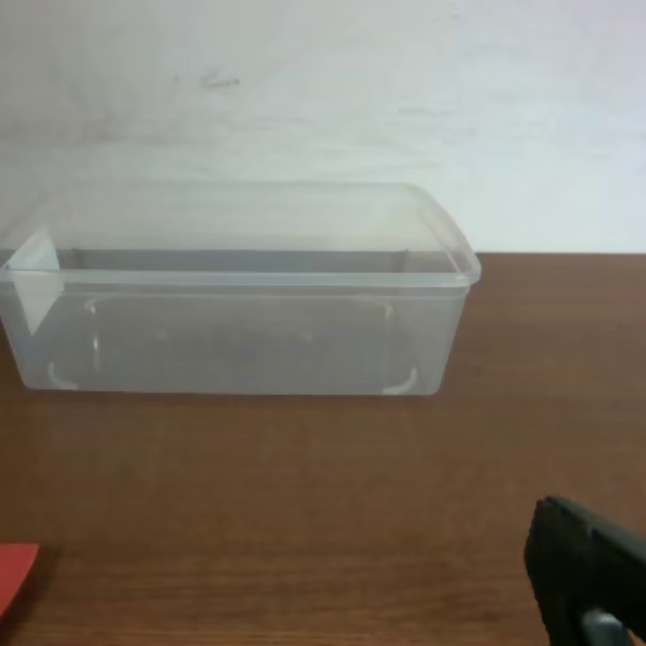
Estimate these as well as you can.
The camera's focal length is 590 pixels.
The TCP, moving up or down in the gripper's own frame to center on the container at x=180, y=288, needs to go 2.5in down.
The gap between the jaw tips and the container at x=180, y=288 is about 10.6in.
